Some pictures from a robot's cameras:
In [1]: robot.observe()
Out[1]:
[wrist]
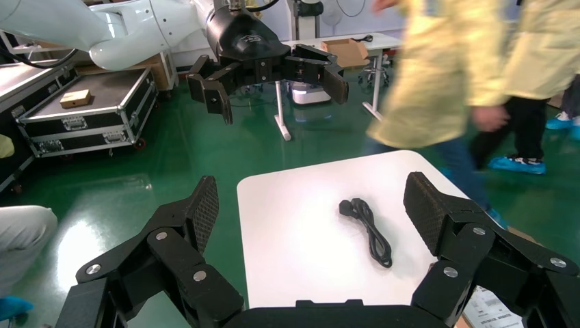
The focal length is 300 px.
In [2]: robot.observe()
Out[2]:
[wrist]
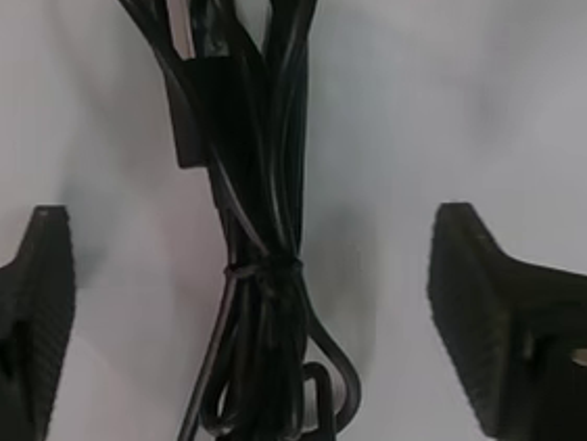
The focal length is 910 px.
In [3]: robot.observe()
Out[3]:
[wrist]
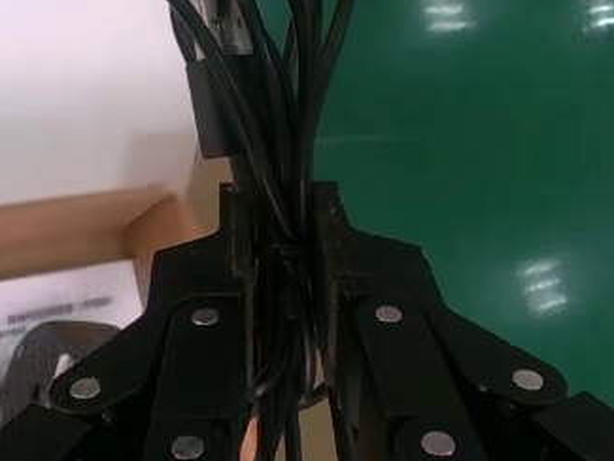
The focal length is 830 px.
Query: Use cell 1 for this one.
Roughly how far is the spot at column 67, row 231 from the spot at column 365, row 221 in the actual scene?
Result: 1.96 metres
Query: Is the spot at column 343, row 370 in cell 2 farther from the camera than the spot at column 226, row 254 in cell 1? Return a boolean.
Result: false
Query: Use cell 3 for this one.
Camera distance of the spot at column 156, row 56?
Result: 0.49 metres
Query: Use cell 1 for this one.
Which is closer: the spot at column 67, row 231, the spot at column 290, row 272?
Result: the spot at column 290, row 272
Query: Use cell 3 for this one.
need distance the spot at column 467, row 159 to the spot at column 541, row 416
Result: 1.56 metres
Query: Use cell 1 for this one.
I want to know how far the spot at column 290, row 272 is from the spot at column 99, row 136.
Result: 2.34 metres
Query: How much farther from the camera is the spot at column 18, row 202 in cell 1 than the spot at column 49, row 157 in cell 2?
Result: 1.91 metres
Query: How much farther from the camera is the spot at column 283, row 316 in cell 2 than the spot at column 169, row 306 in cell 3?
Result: 0.05 metres
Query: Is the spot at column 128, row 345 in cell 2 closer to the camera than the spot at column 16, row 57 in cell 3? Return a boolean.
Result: true
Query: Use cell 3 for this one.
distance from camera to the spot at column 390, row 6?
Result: 1.73 metres
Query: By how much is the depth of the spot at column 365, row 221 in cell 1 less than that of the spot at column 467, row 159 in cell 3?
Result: 0.94 metres
